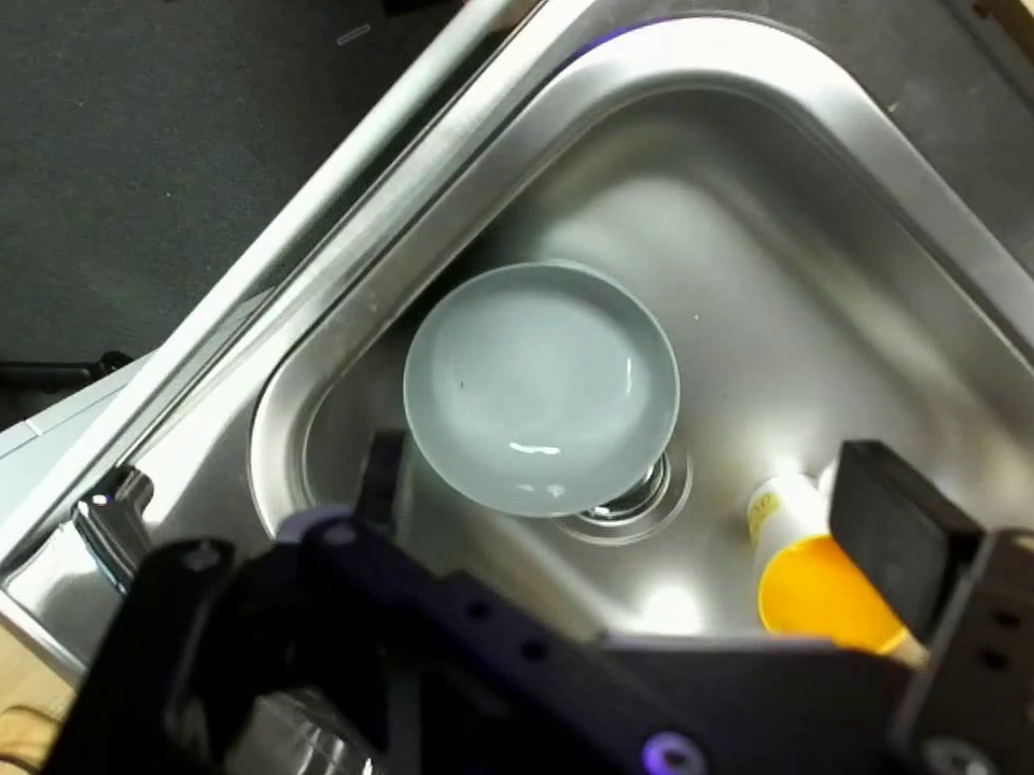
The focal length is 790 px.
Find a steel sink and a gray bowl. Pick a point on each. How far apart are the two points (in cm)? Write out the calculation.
Steel sink: at (765, 281), depth: about 53.5 cm
Gray bowl: at (539, 389), depth: about 57.5 cm
Offset in the image plane: about 16.6 cm
Depth offset = 57.5 - 53.5 = 4.0 cm
Straight-line distance = sqrt(offset in the image plane^2 + depth offset^2) = sqrt(16.6^2 + 4.0^2) = 17.1 cm
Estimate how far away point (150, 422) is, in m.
0.42
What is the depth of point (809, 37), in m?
0.36
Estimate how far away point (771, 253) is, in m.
0.53
